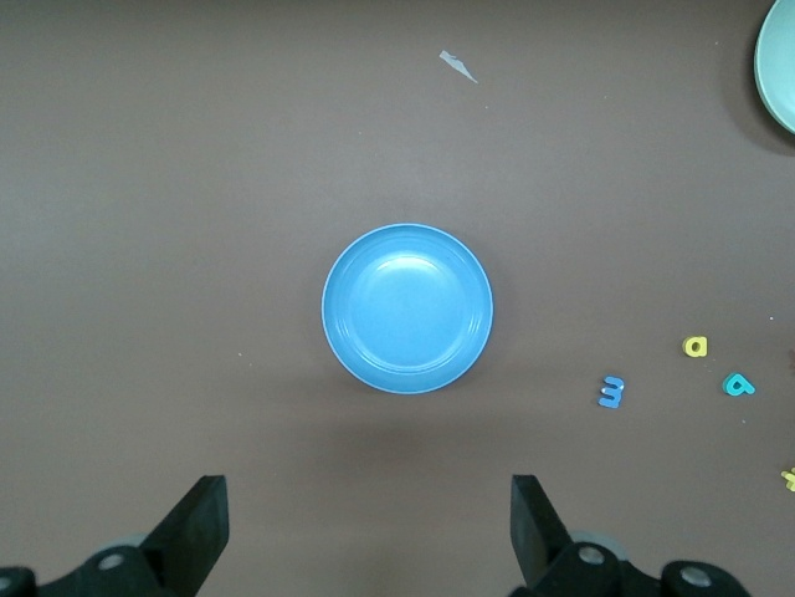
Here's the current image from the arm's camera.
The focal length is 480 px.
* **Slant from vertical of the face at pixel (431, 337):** 87 degrees
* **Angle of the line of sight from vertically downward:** 4 degrees
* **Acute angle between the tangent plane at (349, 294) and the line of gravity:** 69 degrees
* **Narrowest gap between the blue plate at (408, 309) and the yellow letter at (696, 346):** 235mm
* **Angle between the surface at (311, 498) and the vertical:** 90 degrees
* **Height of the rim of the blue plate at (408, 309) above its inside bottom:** 17mm
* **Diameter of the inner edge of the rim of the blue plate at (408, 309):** 183mm
